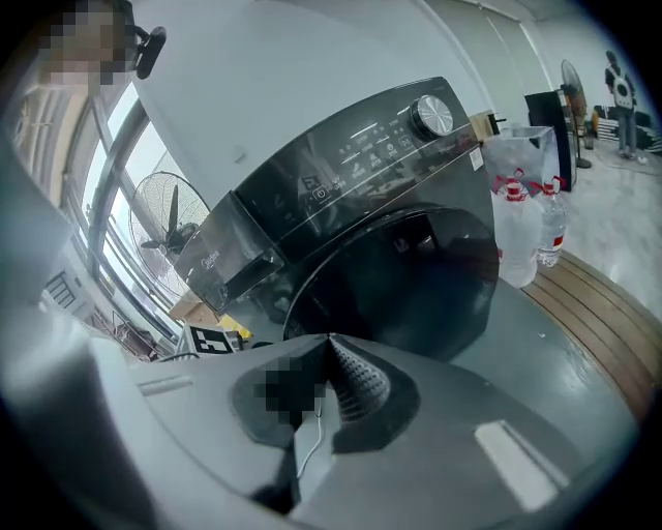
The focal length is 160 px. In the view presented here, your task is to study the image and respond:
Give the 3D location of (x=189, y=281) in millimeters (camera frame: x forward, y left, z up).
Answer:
(223, 254, -38)

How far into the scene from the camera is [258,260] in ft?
0.705

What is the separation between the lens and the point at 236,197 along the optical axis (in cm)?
17.6

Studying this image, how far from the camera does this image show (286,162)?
169 millimetres

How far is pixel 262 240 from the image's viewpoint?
0.663 feet

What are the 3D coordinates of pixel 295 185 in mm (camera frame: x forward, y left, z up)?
(183, 45, 93)

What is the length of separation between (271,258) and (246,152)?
3.042ft

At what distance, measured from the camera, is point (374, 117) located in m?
0.154

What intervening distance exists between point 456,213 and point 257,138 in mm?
1033

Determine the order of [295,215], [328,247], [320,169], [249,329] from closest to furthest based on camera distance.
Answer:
[320,169]
[295,215]
[328,247]
[249,329]

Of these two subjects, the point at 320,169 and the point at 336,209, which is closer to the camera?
the point at 320,169

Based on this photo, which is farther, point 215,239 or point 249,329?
point 249,329

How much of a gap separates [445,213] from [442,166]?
0.074 meters

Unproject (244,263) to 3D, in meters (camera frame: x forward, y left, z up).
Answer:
(0.215, 0.129, -0.005)

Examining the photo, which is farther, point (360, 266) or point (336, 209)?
point (360, 266)

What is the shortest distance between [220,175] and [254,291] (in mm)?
899

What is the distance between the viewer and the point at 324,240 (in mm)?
220

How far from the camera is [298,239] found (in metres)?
0.215

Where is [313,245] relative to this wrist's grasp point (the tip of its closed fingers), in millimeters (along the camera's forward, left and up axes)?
(116, 18, 73)

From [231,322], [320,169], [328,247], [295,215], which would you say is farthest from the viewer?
[231,322]

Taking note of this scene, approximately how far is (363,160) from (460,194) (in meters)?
0.183

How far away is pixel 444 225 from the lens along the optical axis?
0.214 meters

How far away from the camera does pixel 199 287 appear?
0.229m

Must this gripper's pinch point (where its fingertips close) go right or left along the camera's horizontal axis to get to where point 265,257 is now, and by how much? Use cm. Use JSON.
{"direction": "left", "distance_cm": 8.7}

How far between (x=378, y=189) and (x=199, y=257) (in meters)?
0.286

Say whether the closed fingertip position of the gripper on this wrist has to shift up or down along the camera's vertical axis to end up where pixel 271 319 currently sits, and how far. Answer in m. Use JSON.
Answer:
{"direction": "down", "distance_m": 0.063}

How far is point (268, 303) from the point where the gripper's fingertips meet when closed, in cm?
19.0
